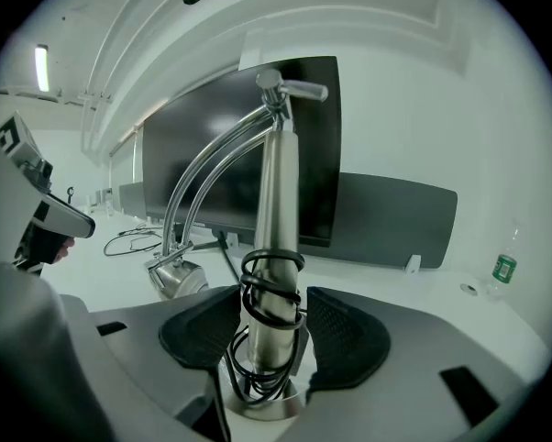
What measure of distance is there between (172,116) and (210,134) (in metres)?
0.17

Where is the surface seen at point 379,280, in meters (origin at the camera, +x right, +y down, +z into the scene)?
(0.252, 0.145, 0.282)

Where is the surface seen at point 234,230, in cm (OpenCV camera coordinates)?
(-9.1, 2.1, 29.5)

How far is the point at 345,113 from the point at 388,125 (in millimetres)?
132

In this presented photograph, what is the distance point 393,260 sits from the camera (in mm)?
312

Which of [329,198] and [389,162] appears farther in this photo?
[389,162]

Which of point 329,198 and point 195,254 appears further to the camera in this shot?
point 195,254

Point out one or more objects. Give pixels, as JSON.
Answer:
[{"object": "coiled cord", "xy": [270, 290]}]

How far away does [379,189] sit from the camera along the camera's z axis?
0.29m

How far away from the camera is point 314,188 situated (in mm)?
223

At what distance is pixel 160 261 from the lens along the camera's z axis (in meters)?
0.11

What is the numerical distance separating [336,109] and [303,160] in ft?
0.34

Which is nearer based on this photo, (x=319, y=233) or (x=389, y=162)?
(x=319, y=233)

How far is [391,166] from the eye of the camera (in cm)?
30.7

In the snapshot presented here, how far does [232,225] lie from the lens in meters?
0.29

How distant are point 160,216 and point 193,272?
384 millimetres

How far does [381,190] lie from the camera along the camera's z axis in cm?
28.9

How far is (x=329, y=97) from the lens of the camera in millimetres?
173
